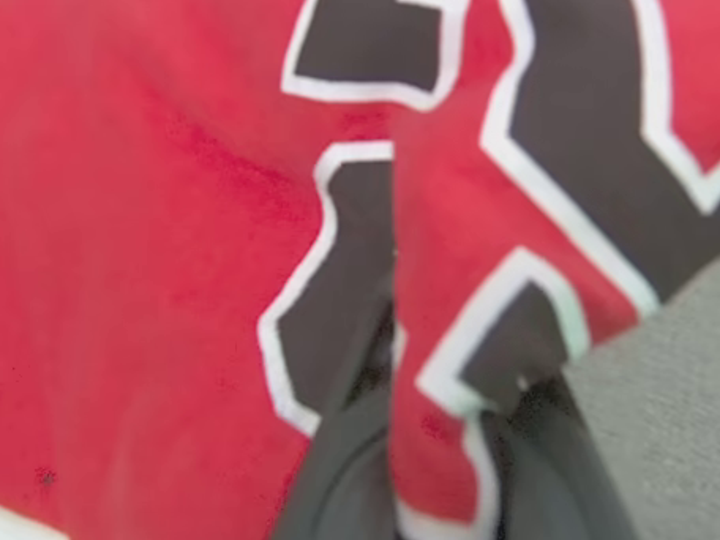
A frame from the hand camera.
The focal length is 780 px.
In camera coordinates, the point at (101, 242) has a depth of 14.3 centimeters.
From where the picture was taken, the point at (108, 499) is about 13.4 centimeters away.
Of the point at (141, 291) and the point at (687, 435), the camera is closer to the point at (141, 291).
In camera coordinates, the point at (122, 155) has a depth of 14.3 centimeters.
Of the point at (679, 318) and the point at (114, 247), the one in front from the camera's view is the point at (114, 247).
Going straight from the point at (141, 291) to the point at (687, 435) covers 18.6 centimeters.
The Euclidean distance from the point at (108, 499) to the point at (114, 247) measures 4.3 centimeters.
